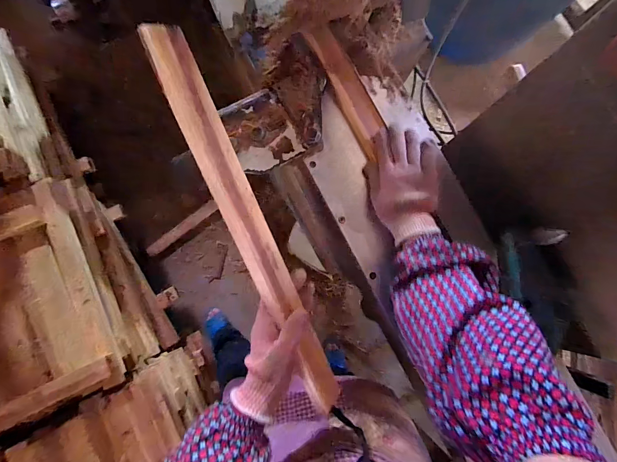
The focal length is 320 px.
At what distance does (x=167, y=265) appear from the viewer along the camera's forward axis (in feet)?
4.32

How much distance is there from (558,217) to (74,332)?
99.8 cm

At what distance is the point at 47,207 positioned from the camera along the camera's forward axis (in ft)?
2.56

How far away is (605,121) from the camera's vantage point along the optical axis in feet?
1.22

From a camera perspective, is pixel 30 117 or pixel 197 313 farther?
pixel 197 313

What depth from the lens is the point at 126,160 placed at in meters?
1.30

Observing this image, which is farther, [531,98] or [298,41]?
[298,41]

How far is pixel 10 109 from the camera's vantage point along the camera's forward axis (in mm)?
869

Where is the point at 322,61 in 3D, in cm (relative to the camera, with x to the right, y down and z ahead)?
(2.3, -27.8, 53.1)

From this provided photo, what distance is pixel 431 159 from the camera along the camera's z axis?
504 mm

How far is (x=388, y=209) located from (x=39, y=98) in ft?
3.83

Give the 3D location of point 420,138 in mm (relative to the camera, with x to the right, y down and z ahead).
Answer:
(175, -146, 509)

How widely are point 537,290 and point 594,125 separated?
0.25m

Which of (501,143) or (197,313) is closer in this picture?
(501,143)

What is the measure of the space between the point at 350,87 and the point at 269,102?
0.14 metres

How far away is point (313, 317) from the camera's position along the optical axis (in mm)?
1287

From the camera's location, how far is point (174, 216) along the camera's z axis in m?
1.39

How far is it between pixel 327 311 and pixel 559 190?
0.98 meters

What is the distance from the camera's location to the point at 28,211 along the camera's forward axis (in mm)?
764

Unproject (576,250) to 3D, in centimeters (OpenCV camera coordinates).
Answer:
(39.8, 3.0, 48.4)

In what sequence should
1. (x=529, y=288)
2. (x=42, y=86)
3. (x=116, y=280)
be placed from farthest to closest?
(x=42, y=86) → (x=116, y=280) → (x=529, y=288)

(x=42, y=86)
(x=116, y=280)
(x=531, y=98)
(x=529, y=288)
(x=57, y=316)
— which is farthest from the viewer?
(x=42, y=86)

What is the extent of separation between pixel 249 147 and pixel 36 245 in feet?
2.12
